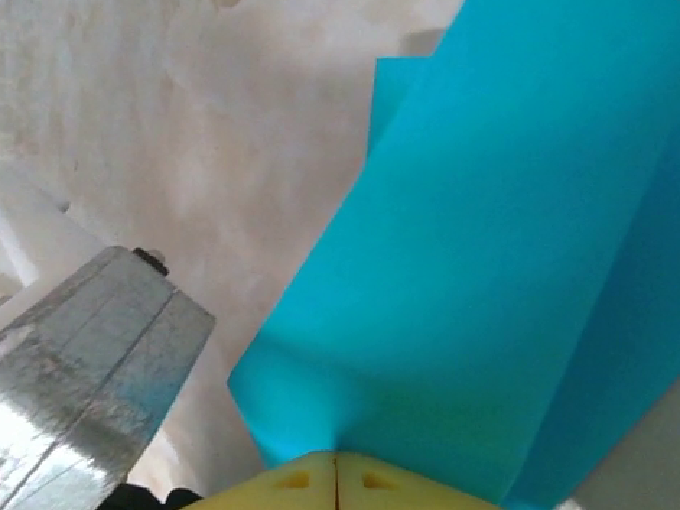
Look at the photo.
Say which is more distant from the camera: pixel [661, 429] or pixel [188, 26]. Pixel [188, 26]
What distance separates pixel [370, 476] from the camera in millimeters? 81 mm
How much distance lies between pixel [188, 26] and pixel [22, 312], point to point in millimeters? 131 mm
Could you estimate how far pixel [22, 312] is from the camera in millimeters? 77 mm
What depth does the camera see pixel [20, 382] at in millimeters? 73 mm
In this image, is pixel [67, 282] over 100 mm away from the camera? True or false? False
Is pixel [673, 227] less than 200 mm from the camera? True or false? True
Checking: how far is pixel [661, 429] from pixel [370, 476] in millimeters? 44 mm
